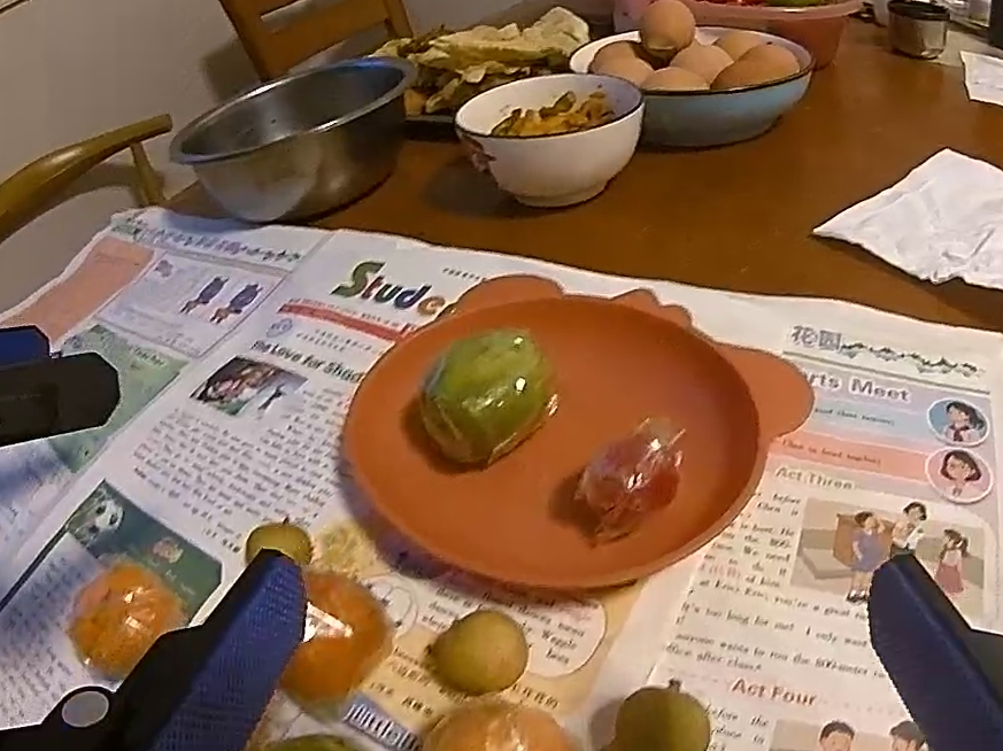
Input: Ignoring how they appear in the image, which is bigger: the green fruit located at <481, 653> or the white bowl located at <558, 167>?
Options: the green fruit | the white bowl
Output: the white bowl
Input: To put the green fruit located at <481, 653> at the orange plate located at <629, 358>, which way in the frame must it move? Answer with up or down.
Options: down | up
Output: up
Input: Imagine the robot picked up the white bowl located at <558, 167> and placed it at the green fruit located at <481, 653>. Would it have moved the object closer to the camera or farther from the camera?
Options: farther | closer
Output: closer
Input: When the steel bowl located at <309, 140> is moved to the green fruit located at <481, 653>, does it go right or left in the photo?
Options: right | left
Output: right
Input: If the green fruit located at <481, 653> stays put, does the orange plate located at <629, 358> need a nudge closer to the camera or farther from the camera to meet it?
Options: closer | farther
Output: closer
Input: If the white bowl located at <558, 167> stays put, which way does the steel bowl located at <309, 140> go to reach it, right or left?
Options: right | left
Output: right
